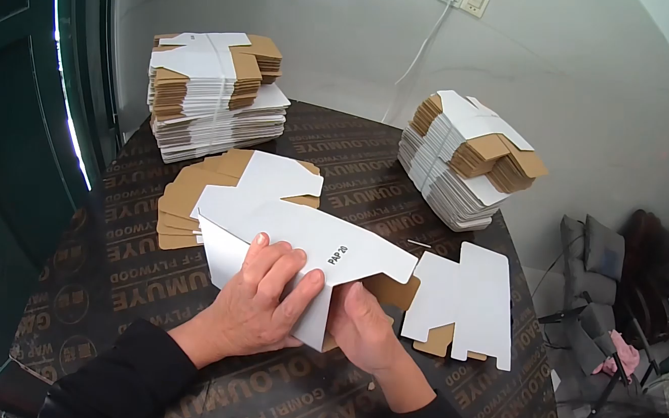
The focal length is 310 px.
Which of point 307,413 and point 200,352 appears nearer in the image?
point 200,352

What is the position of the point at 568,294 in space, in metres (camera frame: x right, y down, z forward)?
(1.223, 0.416, 1.242)

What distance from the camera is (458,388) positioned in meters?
0.391

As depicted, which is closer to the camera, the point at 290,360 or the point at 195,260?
the point at 290,360

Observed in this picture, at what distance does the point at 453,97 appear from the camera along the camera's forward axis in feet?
1.958

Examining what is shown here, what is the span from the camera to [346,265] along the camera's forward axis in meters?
0.281

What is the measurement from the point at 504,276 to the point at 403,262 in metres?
0.360

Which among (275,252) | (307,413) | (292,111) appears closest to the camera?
(275,252)

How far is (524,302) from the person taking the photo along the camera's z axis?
0.549 meters

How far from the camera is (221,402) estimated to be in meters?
0.299

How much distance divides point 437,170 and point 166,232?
520 mm

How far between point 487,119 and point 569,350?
1346 millimetres

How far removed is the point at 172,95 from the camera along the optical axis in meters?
0.431

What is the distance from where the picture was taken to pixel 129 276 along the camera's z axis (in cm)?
36.5

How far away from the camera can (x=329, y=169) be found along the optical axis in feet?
2.123

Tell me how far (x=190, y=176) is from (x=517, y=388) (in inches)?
27.22

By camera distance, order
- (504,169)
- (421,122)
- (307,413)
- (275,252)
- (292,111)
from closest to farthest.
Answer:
(275,252) → (307,413) → (504,169) → (421,122) → (292,111)

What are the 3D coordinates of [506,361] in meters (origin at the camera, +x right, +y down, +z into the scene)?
(0.278, 0.239, 0.402)

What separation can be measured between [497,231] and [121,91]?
4.750 ft

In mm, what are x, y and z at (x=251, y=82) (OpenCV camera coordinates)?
(-139, -216, 488)

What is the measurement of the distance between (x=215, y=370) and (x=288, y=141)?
49.7cm

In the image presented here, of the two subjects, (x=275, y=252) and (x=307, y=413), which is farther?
(x=307, y=413)

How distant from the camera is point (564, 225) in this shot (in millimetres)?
1367
